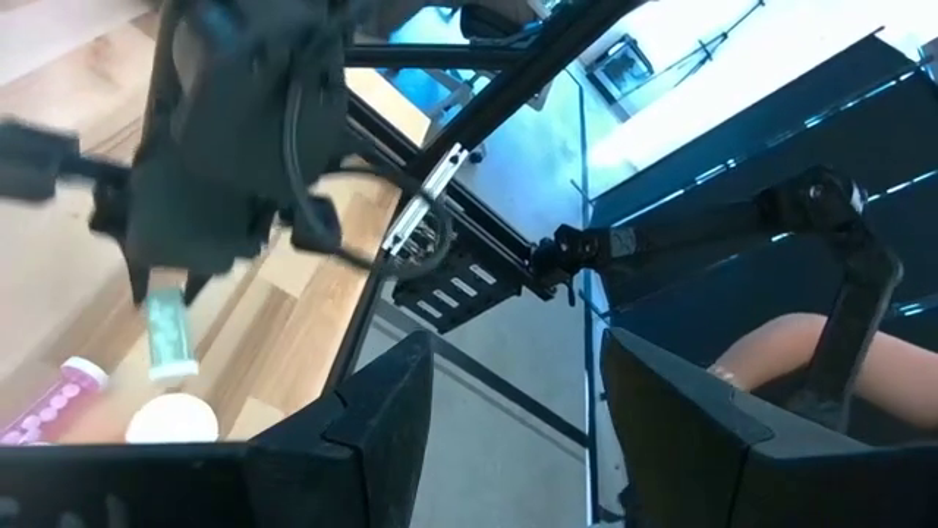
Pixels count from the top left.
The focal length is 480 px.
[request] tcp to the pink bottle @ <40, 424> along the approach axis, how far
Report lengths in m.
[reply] ~0.130 m
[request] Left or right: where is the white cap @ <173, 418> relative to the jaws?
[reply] left
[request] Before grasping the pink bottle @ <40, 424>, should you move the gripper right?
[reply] no
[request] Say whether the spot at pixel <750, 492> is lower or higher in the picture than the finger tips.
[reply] lower
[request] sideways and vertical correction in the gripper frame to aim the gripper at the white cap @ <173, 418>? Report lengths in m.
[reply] left 0.184 m, down 0.118 m
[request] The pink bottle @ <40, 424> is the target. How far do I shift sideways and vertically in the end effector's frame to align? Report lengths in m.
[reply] left 0.264 m, down 0.124 m
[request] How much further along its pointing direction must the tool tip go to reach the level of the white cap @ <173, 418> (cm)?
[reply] ~12.8 cm
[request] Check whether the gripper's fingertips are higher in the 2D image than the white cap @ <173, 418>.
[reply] yes
